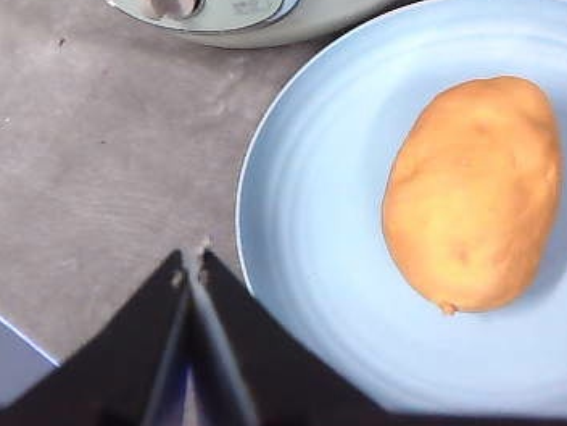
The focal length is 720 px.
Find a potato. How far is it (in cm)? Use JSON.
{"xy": [471, 202], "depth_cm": 26.0}
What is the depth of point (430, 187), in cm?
26.9
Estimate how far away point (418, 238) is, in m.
0.269
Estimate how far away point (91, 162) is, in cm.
40.9
